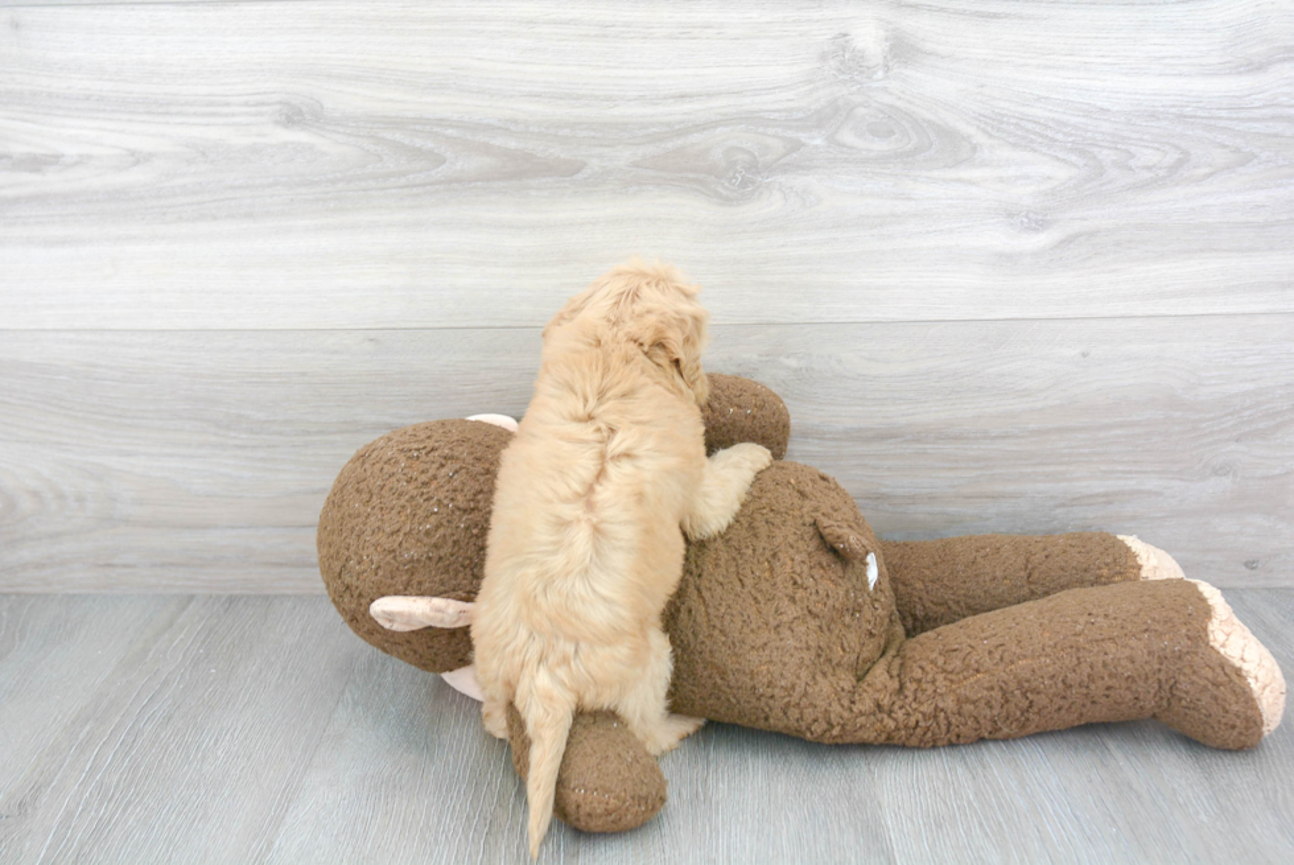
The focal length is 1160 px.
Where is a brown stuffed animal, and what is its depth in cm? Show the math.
Pixel: (814, 613)
Opposite edges: (325, 553), (1282, 679)
Apparent span = √((1282 − 325)² + (679 − 553)²) = 965 px
Real span ≈ 66.0 cm
Depth = focal length × real span / apparent span = 1160 × 66.0 / 965 = 79.3 cm
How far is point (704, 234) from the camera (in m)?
0.929
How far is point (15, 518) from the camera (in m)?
1.041
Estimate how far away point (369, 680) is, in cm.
92.1
